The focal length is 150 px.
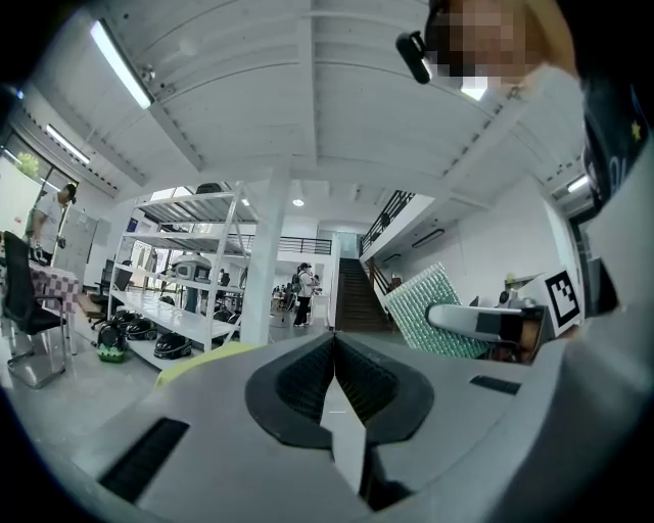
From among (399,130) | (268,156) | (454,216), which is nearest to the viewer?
(399,130)

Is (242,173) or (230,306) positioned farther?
(230,306)

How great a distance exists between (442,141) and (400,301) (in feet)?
7.775

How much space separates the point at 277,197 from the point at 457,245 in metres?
3.782

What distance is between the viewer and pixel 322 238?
7.559 metres

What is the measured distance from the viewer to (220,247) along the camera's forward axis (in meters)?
1.098

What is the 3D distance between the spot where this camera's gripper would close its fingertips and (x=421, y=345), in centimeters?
11.3

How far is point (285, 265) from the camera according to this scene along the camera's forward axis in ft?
24.534

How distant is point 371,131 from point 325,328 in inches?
147.94

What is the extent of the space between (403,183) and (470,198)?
1315mm

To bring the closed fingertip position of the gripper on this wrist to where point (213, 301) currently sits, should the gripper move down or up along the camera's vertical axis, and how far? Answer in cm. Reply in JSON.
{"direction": "down", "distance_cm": 27.8}

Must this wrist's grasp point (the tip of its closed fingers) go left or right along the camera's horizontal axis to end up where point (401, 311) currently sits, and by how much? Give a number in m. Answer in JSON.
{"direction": "right", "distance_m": 0.077}

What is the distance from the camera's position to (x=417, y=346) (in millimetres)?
152

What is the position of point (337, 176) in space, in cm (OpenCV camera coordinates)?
(8.3, -116.3, 200.0)

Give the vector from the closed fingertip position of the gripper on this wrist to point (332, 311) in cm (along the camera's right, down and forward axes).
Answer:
(1.2, 114.1, 334.0)

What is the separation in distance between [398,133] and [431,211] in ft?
5.319

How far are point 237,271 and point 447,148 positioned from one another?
8.337 meters

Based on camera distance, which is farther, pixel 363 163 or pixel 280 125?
pixel 363 163

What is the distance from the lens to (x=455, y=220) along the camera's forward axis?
3009 millimetres

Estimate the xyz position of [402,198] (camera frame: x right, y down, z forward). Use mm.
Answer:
(1873, -1622, 3756)

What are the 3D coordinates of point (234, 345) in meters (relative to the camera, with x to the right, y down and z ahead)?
(-0.635, 0.566, 0.834)

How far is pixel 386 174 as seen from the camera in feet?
6.523

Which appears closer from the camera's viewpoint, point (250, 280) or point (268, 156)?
point (250, 280)

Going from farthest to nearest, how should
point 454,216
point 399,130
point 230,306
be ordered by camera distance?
point 230,306 → point 454,216 → point 399,130

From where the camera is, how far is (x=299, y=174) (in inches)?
79.28

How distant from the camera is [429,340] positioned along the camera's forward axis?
5.75 inches

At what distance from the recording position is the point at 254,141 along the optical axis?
5.432 feet
